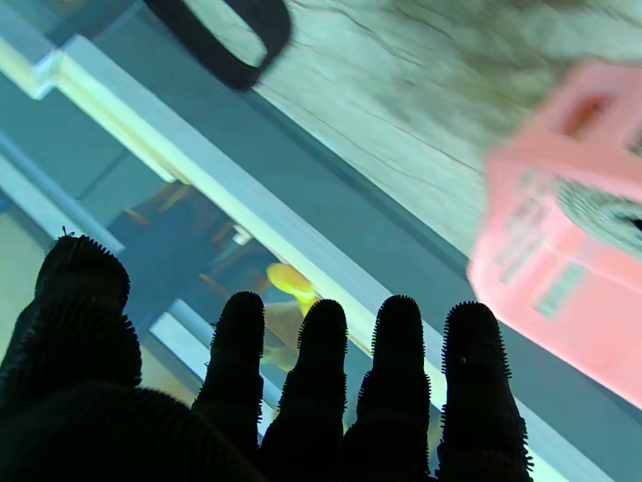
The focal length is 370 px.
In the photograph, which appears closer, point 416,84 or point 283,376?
point 416,84

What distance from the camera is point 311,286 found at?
1.266 ft

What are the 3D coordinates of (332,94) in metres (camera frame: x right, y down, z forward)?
(0.009, -0.125, 0.321)

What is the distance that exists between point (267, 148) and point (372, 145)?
126mm

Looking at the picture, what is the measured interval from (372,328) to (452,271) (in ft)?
0.35

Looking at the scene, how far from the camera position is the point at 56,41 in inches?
17.44

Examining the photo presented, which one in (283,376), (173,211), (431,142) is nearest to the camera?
(431,142)

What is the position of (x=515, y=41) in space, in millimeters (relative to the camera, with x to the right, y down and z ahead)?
(82, -84, 163)

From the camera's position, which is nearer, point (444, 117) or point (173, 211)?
point (444, 117)

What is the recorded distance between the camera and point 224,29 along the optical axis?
360 millimetres

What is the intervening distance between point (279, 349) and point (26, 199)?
0.33m

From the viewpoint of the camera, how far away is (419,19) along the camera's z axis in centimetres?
18.8

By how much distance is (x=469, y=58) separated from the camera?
18.8 centimetres

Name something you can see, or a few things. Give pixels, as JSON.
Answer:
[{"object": "grey coil", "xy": [640, 227]}]

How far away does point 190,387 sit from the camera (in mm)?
355

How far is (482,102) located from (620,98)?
8.2cm

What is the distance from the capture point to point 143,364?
35.7 centimetres

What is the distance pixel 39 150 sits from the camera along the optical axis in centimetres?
40.5
